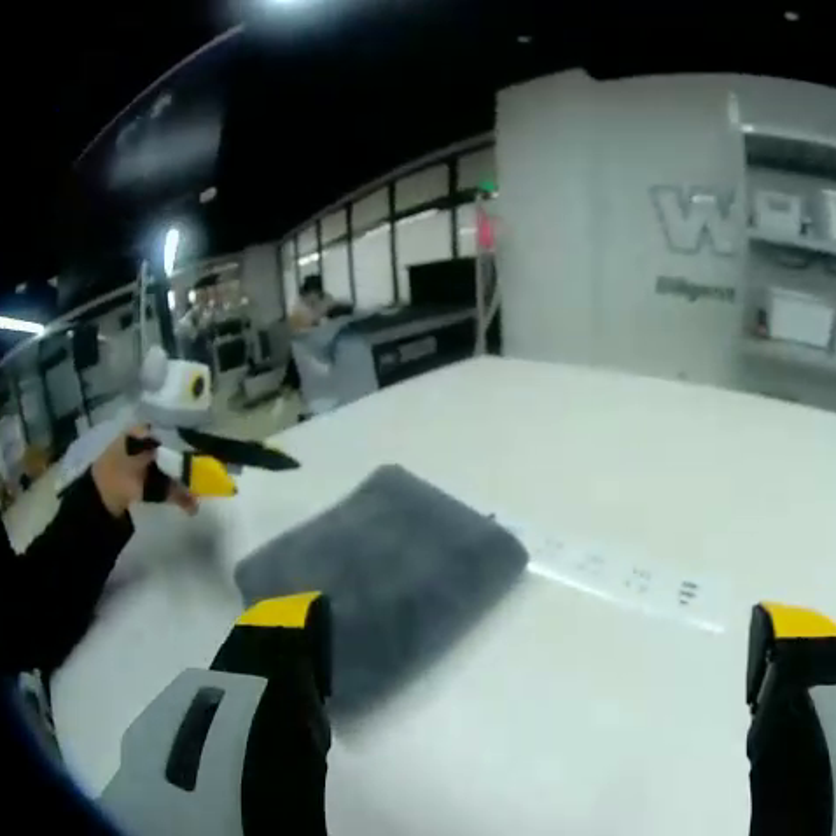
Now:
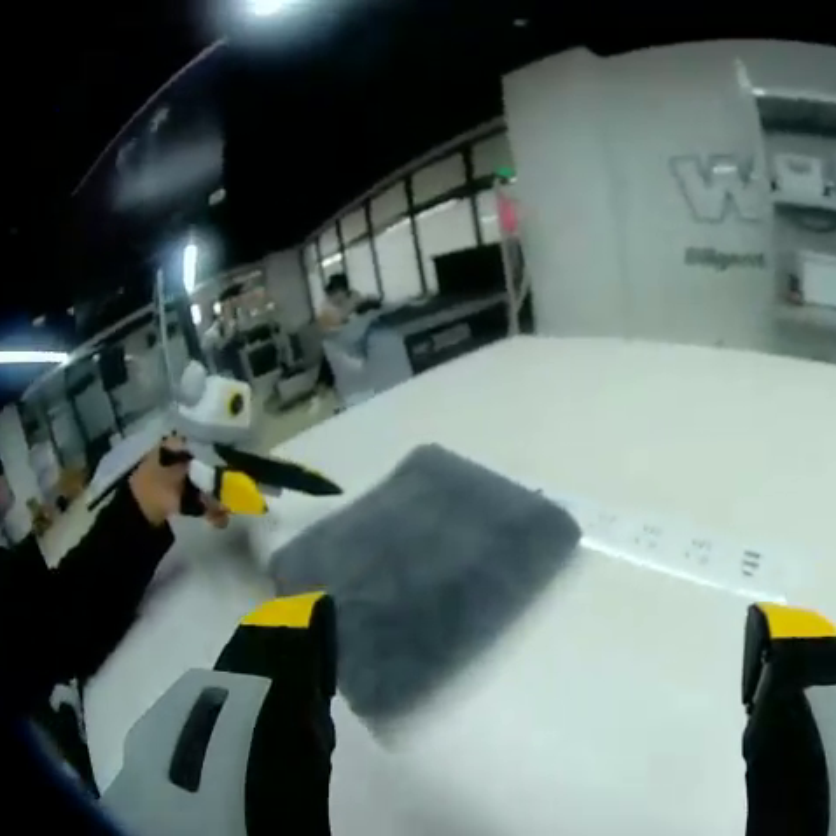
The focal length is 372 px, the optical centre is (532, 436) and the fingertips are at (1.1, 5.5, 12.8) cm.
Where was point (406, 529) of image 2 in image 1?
[368, 546]
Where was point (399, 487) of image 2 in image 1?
[361, 505]
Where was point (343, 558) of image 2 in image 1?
[310, 570]
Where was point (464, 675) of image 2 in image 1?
[415, 687]
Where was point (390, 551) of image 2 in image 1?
[352, 567]
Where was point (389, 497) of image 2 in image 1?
[350, 515]
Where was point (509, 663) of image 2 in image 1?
[458, 678]
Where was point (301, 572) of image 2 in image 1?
[268, 581]
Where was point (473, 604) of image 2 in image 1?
[426, 620]
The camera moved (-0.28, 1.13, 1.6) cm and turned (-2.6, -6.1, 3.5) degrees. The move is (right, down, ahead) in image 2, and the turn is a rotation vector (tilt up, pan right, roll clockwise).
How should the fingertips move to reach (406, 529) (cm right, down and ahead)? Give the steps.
In image 1: (368, 546)
Lens distortion: too large to triangulate
Estimated depth ≈ 23.8 cm
Right of the camera ≈ -8.6 cm
Down from the camera ≈ 6.3 cm
Offset = (right, down, depth) - fingertips = (-8.6, 6.3, 23.8) - (1.1, 5.5, 12.8) = (-9.7, 0.8, 11.0) cm
Between the fingers? no
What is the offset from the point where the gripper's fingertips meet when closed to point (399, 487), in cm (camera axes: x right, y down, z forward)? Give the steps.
In image 1: (361, 505)
Lens distortion: too large to triangulate
Estimated depth ≈ 27.5 cm
Right of the camera ≈ -10.3 cm
Down from the camera ≈ 3.9 cm
Offset = (right, down, depth) - fingertips = (-10.3, 3.9, 27.5) - (1.1, 5.5, 12.8) = (-11.4, -1.6, 14.7) cm
Between the fingers? no
